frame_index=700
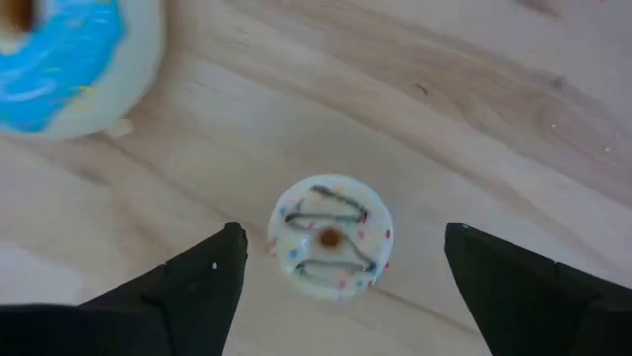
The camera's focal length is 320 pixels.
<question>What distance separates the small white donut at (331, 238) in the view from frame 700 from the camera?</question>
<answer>The camera is 116 millimeters from the small white donut at (331, 238) in the view from frame 700.</answer>
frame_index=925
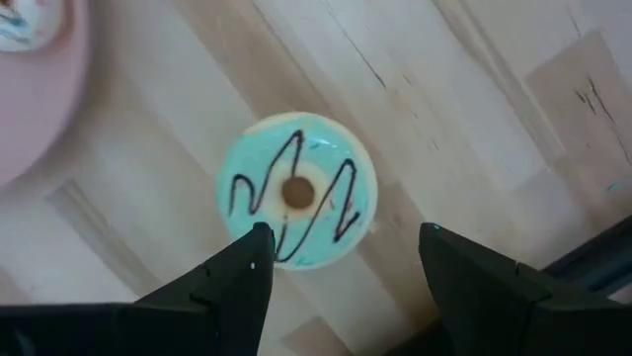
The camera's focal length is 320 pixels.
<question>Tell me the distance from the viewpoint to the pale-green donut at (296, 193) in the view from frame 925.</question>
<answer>Its depth is about 158 millimeters.</answer>
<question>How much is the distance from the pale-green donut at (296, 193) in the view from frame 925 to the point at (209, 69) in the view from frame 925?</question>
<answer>Straight line: 84 millimeters.</answer>
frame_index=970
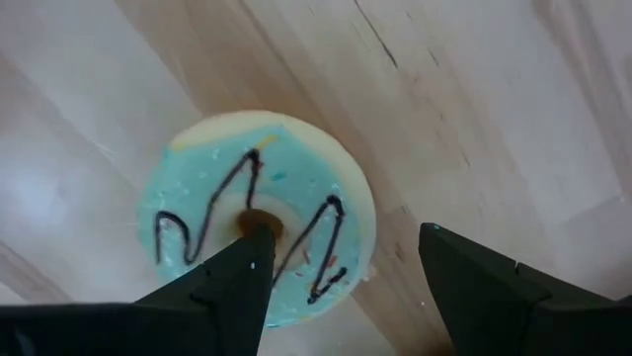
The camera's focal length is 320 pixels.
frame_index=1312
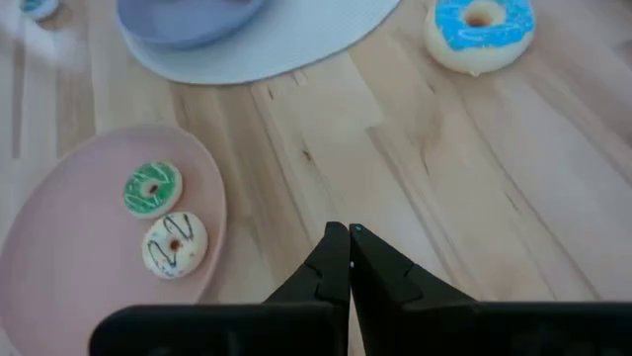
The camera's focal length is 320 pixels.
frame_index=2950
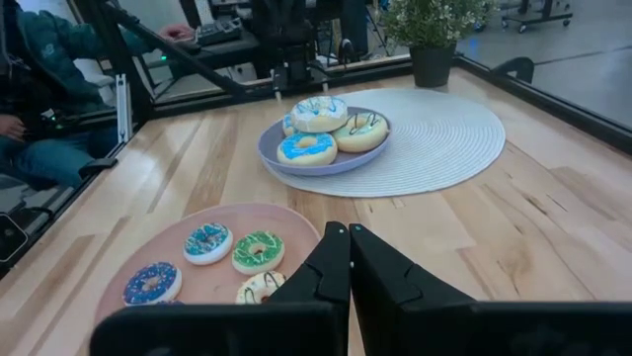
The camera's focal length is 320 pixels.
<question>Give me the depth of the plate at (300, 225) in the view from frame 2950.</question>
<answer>That's 319 millimeters.</answer>
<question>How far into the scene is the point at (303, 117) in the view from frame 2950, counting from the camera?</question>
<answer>Roughly 439 millimeters.</answer>
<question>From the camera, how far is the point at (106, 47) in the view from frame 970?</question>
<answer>About 110 millimeters.</answer>
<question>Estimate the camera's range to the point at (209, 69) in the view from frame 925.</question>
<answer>It's roughly 173 millimeters from the lens.</answer>
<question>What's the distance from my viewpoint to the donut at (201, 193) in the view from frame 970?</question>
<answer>Estimated at 100 millimeters.</answer>
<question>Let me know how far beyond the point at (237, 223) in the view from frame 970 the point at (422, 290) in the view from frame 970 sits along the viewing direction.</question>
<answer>Around 42 millimeters deeper.</answer>
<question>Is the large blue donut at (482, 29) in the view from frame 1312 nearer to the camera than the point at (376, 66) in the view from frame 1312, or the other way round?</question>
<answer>Looks like the large blue donut at (482, 29) in the view from frame 1312.</answer>
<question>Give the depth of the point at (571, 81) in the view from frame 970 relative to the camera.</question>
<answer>The depth is 111 millimeters.</answer>
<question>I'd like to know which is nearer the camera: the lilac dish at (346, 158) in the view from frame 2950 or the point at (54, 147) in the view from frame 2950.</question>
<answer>Closer: the lilac dish at (346, 158) in the view from frame 2950</answer>
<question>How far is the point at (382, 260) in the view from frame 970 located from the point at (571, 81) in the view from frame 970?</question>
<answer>96 millimeters or so.</answer>
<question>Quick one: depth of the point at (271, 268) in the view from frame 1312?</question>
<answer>About 234 millimeters from the camera.</answer>
